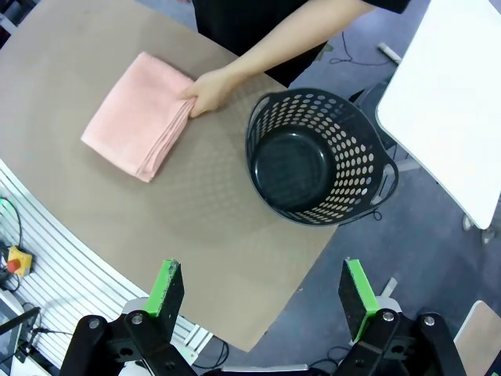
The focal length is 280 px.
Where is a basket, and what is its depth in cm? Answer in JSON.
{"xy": [318, 160], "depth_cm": 66.3}
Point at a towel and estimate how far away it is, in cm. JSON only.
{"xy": [139, 121], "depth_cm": 58.4}
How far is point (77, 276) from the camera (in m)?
0.73
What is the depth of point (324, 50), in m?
1.65
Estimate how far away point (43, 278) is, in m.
0.72
